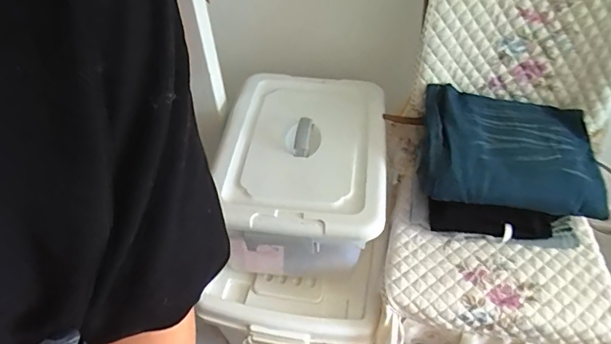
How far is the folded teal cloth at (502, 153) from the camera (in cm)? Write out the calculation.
Opposite edges: (419, 164), (605, 188)
Real size ≈ 35.4 cm
Size in pixels = sqrt((605 - 419)^2 + (188 - 164)^2) = 188 px
Focal length ≈ 450 px
Depth = focal length * real size / size in pixels = 450 * 35.4 / 188 = 84.7 cm
